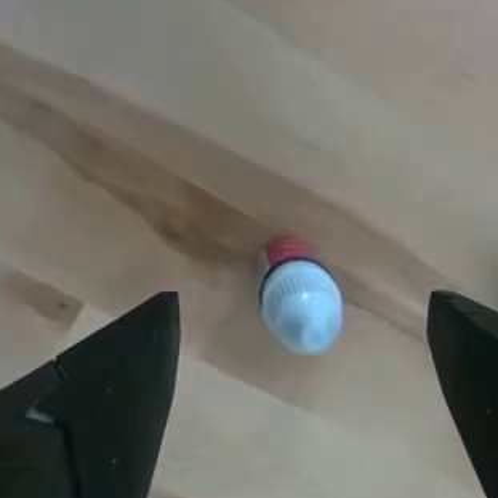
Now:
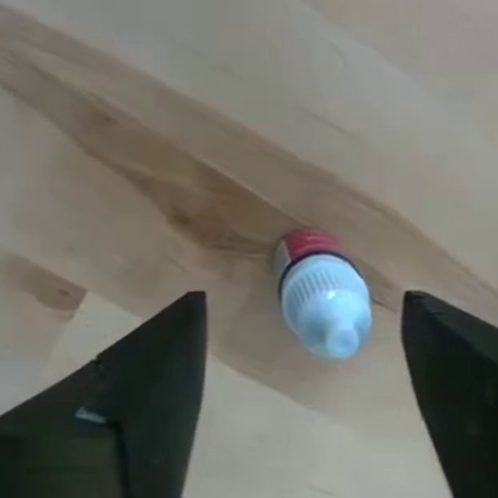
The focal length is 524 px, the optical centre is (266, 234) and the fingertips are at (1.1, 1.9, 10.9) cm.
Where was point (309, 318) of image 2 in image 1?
[286, 319]
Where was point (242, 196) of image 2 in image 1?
[224, 210]
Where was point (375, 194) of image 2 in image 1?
[347, 204]
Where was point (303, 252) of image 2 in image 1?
[281, 259]
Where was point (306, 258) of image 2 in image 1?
[283, 264]
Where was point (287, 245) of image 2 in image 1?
[266, 254]
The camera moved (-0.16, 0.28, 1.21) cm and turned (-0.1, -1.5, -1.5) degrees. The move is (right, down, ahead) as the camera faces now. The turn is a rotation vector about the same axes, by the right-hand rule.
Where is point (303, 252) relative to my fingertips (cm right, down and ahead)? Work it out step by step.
Same point in image 1: (281, 259)
Lens distortion: small
With the camera's turn undone = (281, 259) rotated by (0.1, 1.5, 1.5) degrees = (294, 259)
Parallax in x = 294 - 303 = -9 px, too small to triangulate
Depth ≈ 11.8 cm
Right of the camera = (x - centre x) · depth / focal length = (303 - 266) · 11.8 / 524 = 0.8 cm
Down from the camera = (y - centre y) · depth / focal length = (252 - 234) · 11.8 / 524 = 0.4 cm
Offset = (right, down, depth) - fingertips = (0.8, 0.4, 11.8) - (1.1, 1.9, 10.9) = (-0.3, -1.5, 0.9) cm
Is that point where the fingertips would close? maybe
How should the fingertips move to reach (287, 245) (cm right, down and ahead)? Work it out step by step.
Same point in image 1: (266, 254)
Lens distortion: small
With the camera's turn undone = (266, 254) rotated by (0.1, 1.5, 1.5) degrees = (279, 253)
Parallax in x = 279 - 287 = -8 px, too small to triangulate
Depth ≈ 12.7 cm
Right of the camera = (x - centre x) · depth / focal length = (287 - 266) · 12.7 / 524 = 0.5 cm
Down from the camera = (y - centre y) · depth / focal length = (245 - 234) · 12.7 / 524 = 0.3 cm
Offset = (right, down, depth) - fingertips = (0.5, 0.3, 12.7) - (1.1, 1.9, 10.9) = (-0.6, -1.6, 1.8) cm
Is that point where the fingertips would close? no
